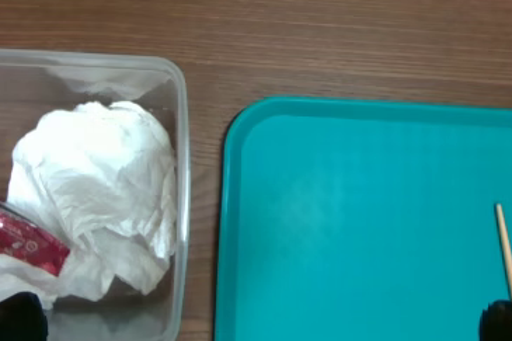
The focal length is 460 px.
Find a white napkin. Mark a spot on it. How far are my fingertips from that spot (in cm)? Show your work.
Where the fingertips would meet: at (260, 319), depth ~ 9.5 cm
White napkin: at (93, 171), depth ~ 34.7 cm
Forward = object depth - fingertip depth = 34.7 - 9.5 = 25.2 cm
Right of the fingertips ~ -13.0 cm
Down from the fingertips ~ -2.3 cm
Distance = sqrt(forward**2 + right**2 + down**2) = sqrt(25.2**2 + (-13.0)**2 + (-2.3)**2) = 28.4 cm
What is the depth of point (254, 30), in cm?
40.4
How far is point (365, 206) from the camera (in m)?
0.394
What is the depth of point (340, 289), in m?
0.382
